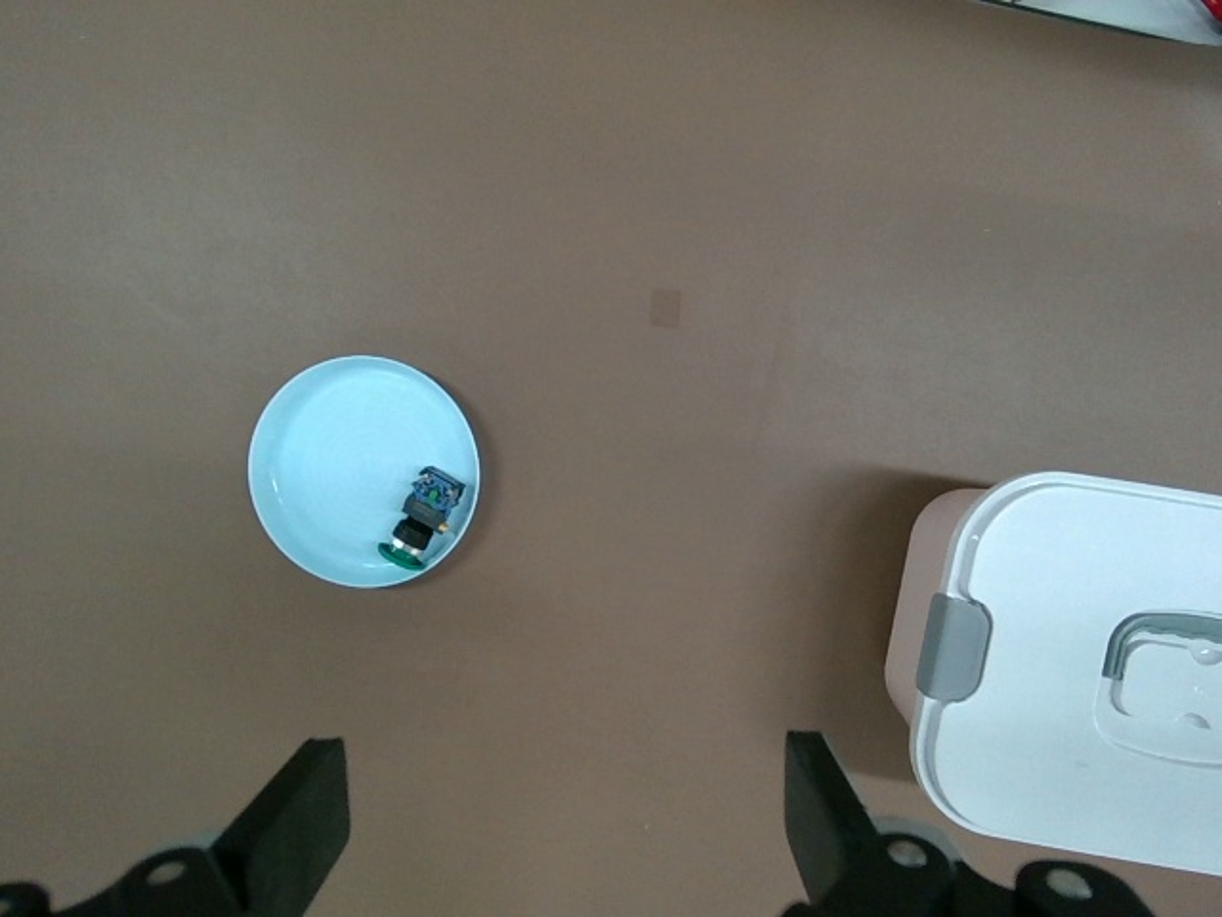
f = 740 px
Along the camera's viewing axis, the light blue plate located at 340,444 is 60.2 cm out.
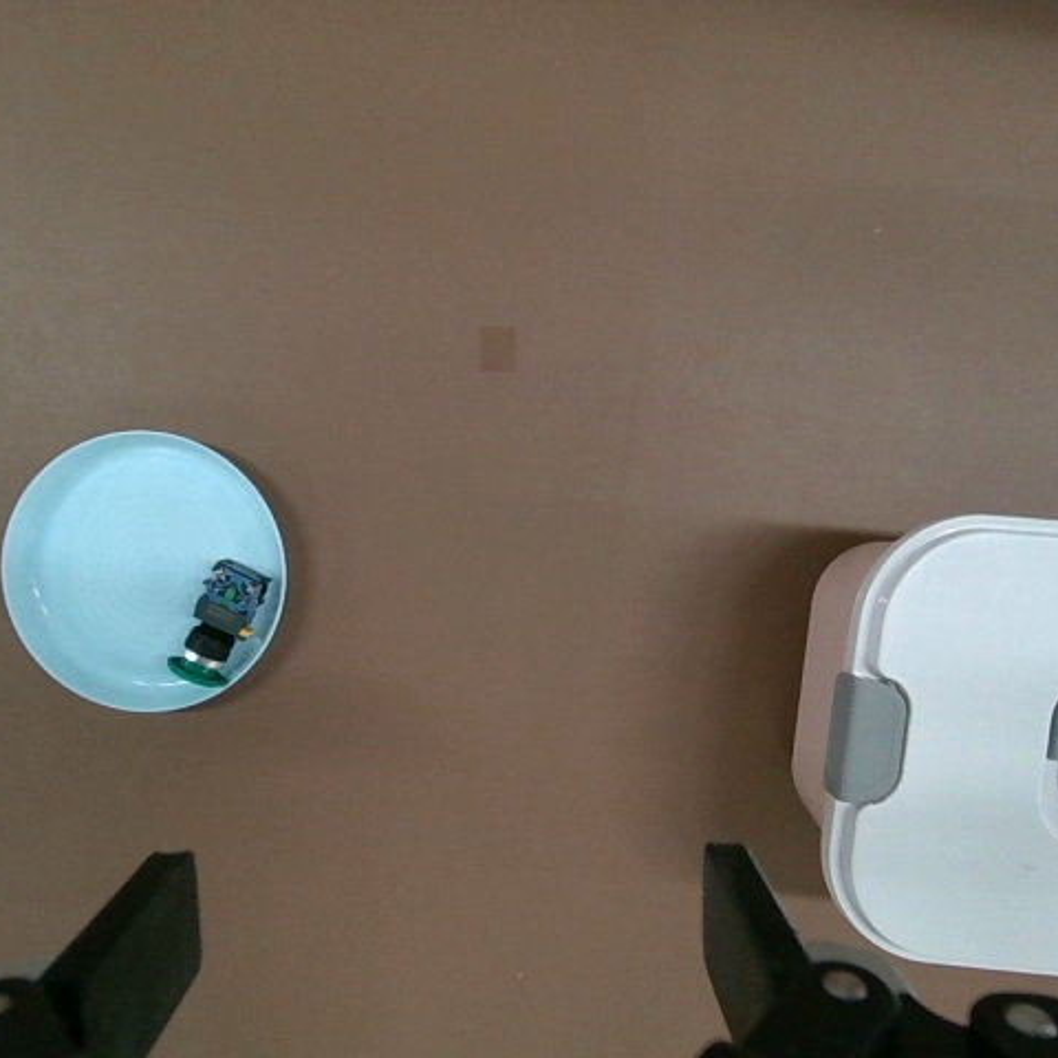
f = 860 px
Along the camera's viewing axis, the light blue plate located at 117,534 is 56.9 cm out.
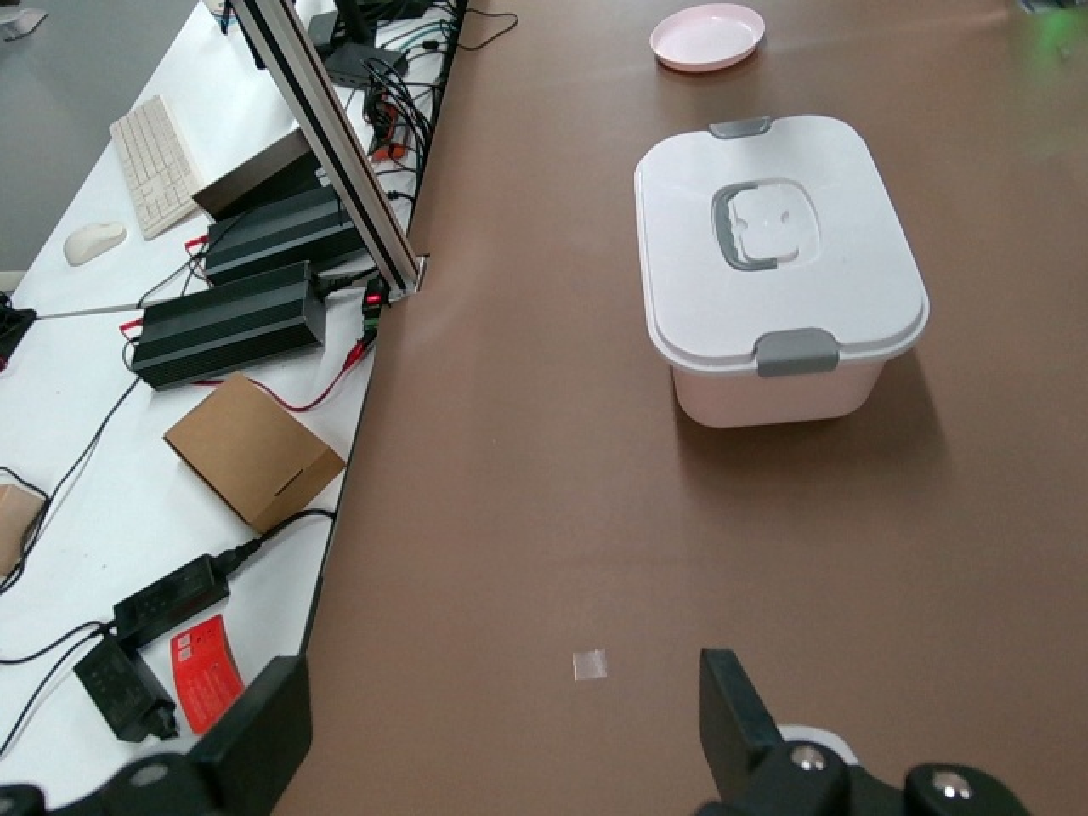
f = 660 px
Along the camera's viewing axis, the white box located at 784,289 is 57.4 cm out.
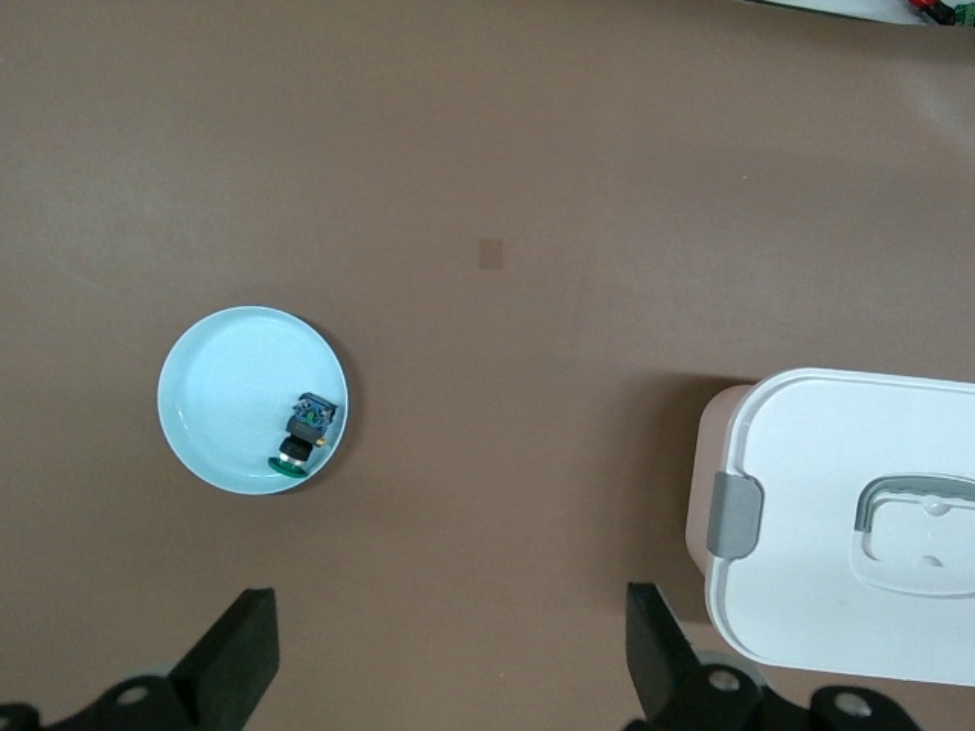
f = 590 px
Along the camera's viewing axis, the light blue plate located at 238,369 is 58.8 cm out.
